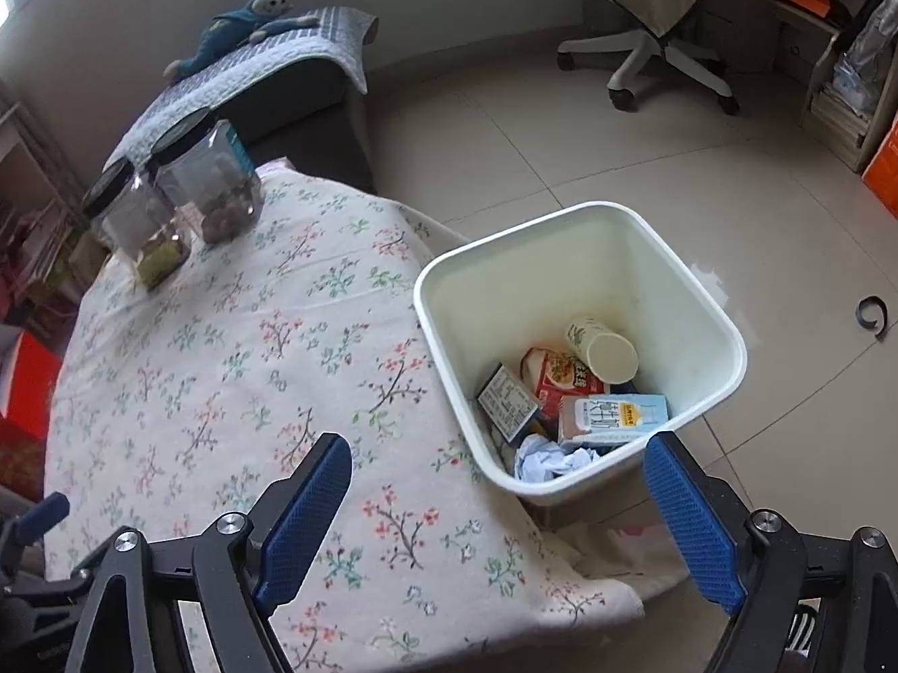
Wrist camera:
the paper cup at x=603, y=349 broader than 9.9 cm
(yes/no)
no
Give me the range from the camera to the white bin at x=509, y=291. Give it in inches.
Estimated at 16.5 in.
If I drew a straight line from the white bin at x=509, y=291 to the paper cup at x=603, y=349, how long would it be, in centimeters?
Straight line: 12.7 cm.
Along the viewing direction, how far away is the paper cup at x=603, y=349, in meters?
I'd estimate 0.453 m.
